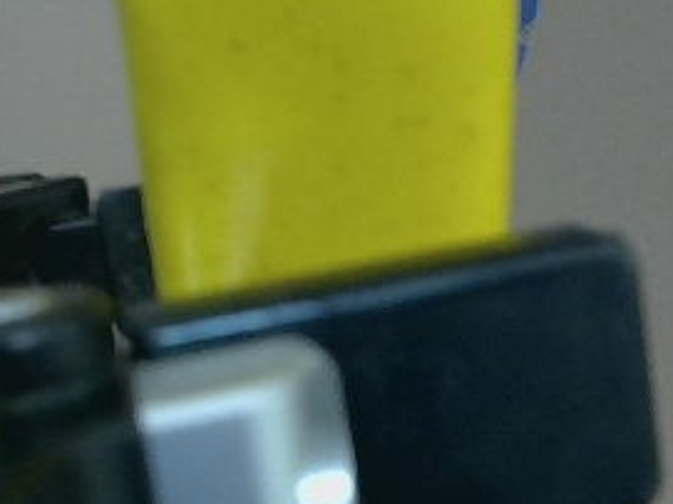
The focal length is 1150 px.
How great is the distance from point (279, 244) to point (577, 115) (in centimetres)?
20.2

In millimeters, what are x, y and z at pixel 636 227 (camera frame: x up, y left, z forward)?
(6, -73, 284)

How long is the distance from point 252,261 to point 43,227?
0.047 metres

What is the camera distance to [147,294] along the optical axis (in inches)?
4.79

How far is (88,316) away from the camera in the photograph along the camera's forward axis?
7.2 cm

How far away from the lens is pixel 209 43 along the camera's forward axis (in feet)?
0.299

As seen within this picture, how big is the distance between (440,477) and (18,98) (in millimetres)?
286

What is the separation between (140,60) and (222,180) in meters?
0.012

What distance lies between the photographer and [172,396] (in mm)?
70

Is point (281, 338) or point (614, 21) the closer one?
point (281, 338)

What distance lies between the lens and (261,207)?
9.5 centimetres

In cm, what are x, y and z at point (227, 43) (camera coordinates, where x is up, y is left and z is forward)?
(1.7, 0.9, 9.1)

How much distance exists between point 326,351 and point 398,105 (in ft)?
0.087

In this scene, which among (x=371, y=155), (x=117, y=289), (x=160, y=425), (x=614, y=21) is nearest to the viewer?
(x=160, y=425)

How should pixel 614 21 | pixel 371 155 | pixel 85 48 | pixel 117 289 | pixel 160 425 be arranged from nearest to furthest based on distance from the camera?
pixel 160 425
pixel 371 155
pixel 117 289
pixel 614 21
pixel 85 48

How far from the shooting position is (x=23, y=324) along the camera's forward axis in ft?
0.231

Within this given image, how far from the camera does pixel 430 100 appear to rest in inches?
3.73

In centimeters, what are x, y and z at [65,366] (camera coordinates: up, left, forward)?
(-0.7, 1.7, 7.0)

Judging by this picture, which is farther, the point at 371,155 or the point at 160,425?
the point at 371,155

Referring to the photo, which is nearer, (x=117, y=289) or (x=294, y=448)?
(x=294, y=448)

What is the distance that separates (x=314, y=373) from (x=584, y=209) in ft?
0.735

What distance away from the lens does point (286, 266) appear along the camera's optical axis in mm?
96

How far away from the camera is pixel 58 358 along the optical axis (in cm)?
7.0
